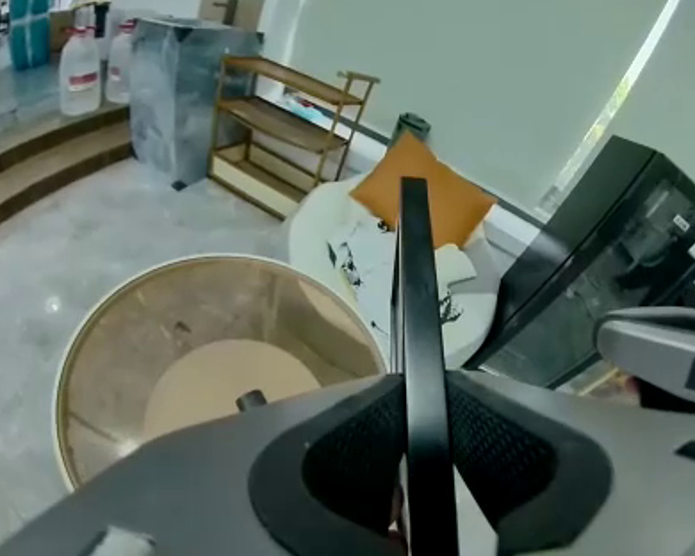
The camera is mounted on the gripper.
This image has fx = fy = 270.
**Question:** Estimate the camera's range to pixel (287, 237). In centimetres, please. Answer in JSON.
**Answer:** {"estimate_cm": 96.4}

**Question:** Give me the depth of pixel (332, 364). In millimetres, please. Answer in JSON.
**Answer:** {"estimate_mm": 686}

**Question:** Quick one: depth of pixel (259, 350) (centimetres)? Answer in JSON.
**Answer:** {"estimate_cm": 73.9}

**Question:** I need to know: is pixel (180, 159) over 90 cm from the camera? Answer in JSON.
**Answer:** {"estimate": true}

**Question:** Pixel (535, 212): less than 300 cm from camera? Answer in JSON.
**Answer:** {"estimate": true}

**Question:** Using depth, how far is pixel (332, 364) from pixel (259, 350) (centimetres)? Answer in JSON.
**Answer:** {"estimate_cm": 20.6}

